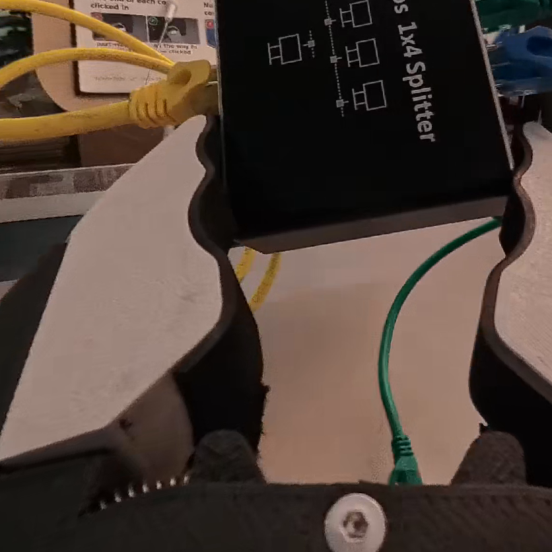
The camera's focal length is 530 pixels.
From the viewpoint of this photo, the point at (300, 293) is 449 millimetres away.
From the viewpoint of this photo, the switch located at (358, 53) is 112 millimetres away.
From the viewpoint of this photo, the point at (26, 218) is 570 millimetres away.
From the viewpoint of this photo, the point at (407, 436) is 320 millimetres away.
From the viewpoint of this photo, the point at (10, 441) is 73 millimetres away.
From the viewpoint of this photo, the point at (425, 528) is 55 millimetres away.
